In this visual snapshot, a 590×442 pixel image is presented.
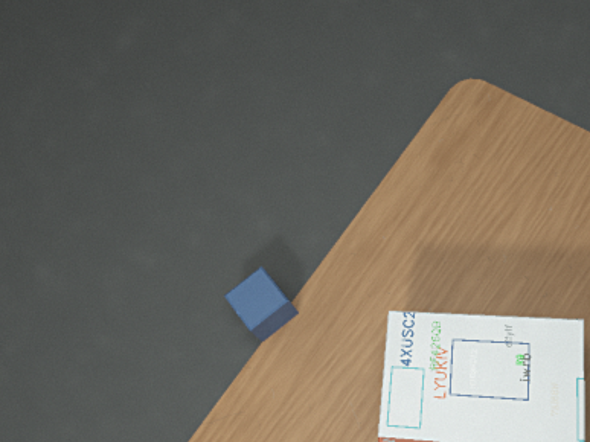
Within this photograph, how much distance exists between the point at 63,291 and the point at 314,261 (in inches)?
7.06

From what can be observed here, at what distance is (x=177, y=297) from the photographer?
0.497 metres

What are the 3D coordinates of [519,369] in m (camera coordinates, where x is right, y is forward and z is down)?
(0.116, 0.370, 0.077)

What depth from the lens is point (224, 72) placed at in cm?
56.3

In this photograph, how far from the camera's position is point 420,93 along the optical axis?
51.5 centimetres

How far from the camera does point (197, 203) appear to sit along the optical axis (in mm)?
523

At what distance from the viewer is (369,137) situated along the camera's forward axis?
1.674ft

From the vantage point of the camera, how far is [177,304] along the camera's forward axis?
0.495m

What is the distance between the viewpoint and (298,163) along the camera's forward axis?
0.516 metres

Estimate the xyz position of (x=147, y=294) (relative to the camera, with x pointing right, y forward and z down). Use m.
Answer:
(-0.100, 0.503, 0.050)

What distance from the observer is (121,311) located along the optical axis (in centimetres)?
50.3
